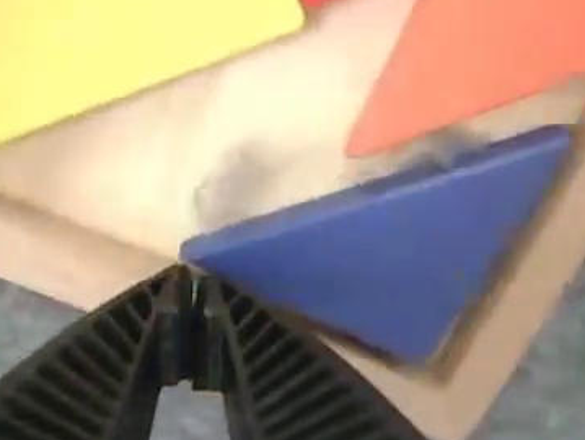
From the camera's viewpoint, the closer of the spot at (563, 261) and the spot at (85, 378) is the spot at (85, 378).
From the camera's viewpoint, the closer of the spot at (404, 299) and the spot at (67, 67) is the spot at (67, 67).
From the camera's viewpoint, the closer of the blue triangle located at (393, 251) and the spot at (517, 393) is the blue triangle located at (393, 251).
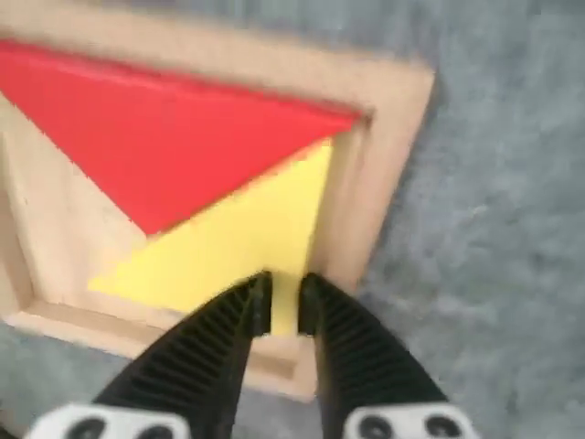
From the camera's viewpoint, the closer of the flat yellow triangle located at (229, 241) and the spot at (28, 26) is the spot at (28, 26).
